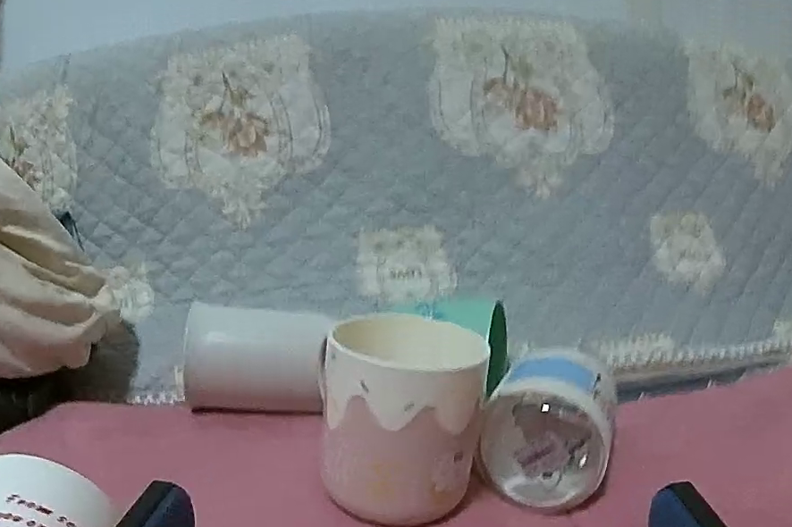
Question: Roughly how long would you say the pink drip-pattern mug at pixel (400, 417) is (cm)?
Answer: 11.5 cm.

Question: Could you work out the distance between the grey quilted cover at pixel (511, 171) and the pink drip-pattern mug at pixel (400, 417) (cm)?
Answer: Around 34.5 cm, point to point.

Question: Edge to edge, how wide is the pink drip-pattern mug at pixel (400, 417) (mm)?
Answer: Approximately 75 mm.

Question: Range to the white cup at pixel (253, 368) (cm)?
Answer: Approximately 36.3 cm.

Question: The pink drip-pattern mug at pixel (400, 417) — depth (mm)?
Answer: It's roughly 243 mm from the lens.

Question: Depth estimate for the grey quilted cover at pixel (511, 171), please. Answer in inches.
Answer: 20.3 in or so.

